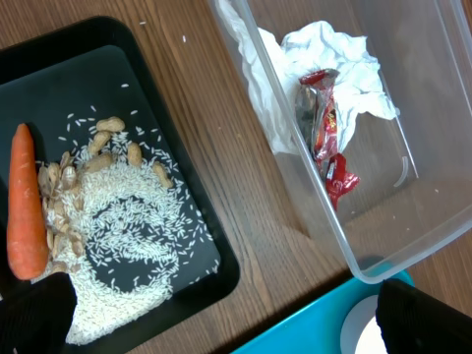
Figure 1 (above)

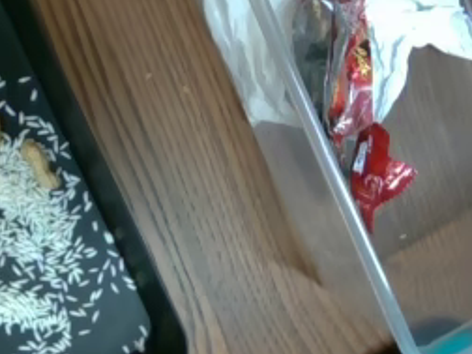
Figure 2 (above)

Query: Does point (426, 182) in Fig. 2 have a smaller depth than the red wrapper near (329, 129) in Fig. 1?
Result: No
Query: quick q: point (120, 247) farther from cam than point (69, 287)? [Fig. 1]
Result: Yes
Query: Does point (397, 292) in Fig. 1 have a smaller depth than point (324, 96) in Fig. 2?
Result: Yes
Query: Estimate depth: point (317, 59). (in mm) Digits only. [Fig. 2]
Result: 312
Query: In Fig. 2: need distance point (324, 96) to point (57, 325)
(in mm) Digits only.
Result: 183
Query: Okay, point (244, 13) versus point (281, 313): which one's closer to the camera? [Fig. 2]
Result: point (244, 13)
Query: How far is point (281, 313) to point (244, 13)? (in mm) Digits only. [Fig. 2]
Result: 174
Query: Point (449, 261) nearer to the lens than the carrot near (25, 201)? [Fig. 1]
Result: No
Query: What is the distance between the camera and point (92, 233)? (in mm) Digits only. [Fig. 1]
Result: 300
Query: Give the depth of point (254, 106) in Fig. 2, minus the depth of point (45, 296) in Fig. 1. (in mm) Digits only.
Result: 261
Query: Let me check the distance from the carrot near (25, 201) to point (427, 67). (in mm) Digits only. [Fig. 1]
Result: 404
